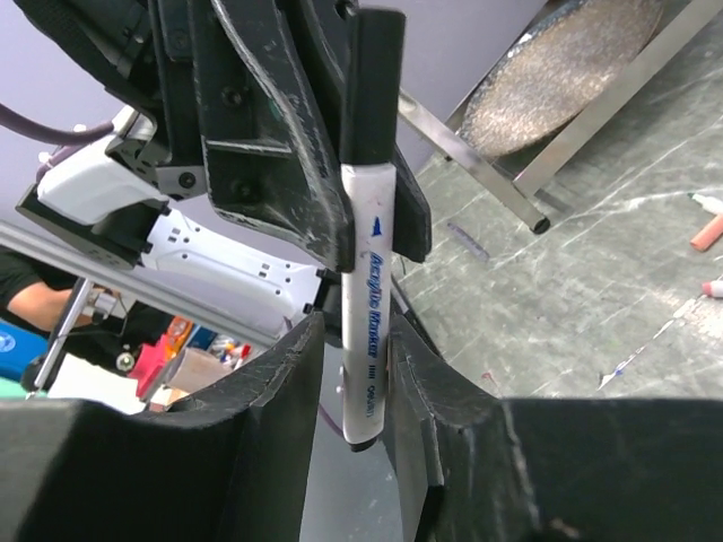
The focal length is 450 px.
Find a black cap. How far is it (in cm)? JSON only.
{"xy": [373, 90], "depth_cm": 9.4}
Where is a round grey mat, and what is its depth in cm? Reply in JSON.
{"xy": [554, 68], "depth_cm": 56.6}
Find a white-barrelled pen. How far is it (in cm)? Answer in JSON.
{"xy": [367, 316], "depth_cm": 11.4}
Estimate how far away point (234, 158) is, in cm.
14.9
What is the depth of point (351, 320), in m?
0.11
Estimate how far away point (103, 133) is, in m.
0.32
